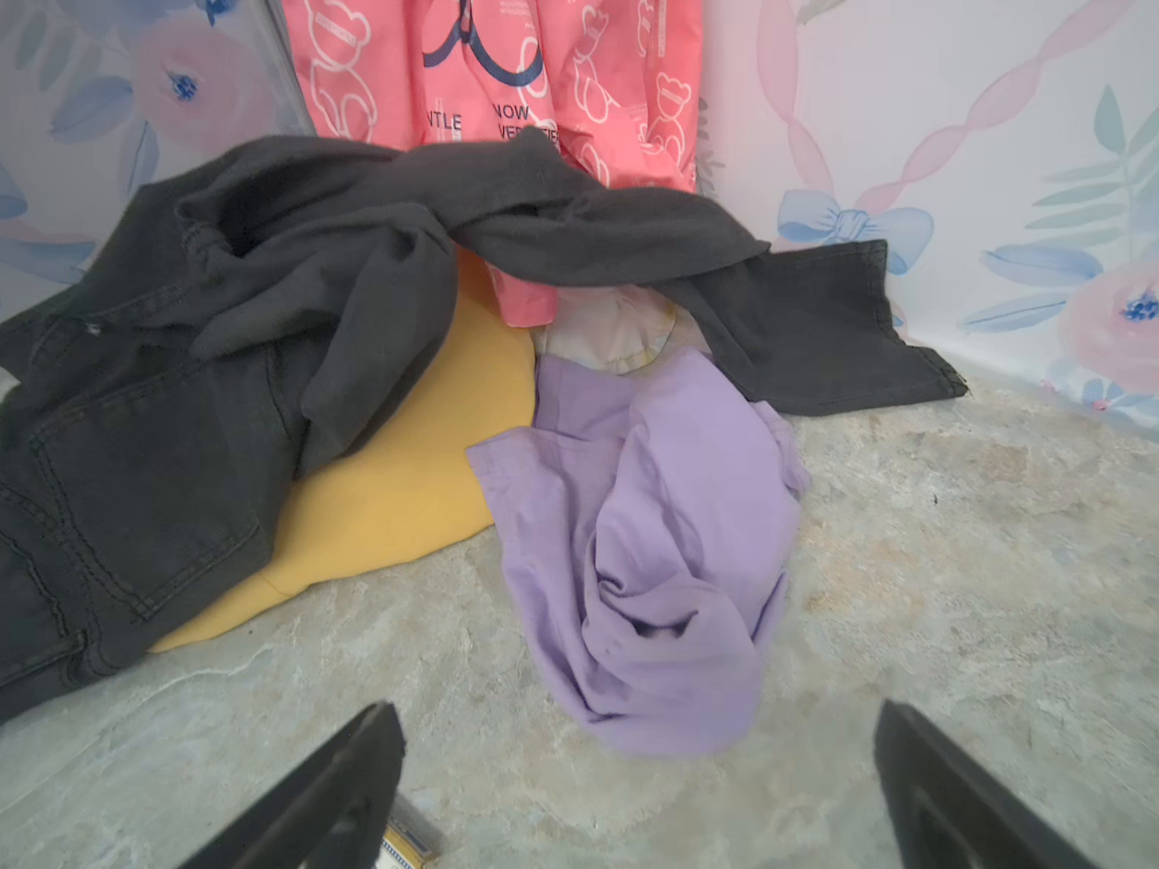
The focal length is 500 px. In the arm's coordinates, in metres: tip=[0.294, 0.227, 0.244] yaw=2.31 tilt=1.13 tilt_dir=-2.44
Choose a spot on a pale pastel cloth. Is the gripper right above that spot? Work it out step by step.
Pale pastel cloth: at (619, 331)
Where the gripper would land: (609, 817)
Gap right in the image ≈ -0.002 m
Gap up in the image ≈ 0.323 m
Image right, in the arm's axes = (cos(yaw), sin(yaw)) = (cos(2.31), sin(2.31)) = (-0.674, 0.739)
Image up, in the arm's axes = (-sin(yaw), cos(yaw)) = (-0.739, -0.674)
Move = gap right × image right + gap up × image up = -0.002 × (-0.674, 0.739) + 0.323 × (-0.739, -0.674) = (-0.237, -0.219) m
Goal = tip + move = (0.294, 0.227) + (-0.237, -0.219) = (0.057, 0.008) m
Distance to move = √((-0.237)² + (-0.219)²) = 0.323 m
Lined up (within 0.02 m)? 0.323 ≥ 0.02, so no
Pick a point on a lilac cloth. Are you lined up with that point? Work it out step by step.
Lilac cloth: at (659, 541)
Where the gripper would land: (609, 817)
Gap right in the image ≈ 0.023 m
Gap up in the image ≈ 0.117 m
Image right, in the arm's axes = (cos(yaw), sin(yaw)) = (cos(2.31), sin(2.31)) = (-0.674, 0.739)
Image up, in the arm's axes = (-sin(yaw), cos(yaw)) = (-0.739, -0.674)
Move = gap right × image right + gap up × image up = 0.023 × (-0.674, 0.739) + 0.117 × (-0.739, -0.674) = (-0.102, -0.062) m
Goal = tip + move = (0.294, 0.227) + (-0.102, -0.062) = (0.192, 0.165) m
Distance to move = √((-0.102)² + (-0.062)²) = 0.119 m
Lined up (within 0.02 m)? 0.119 ≥ 0.02, so no
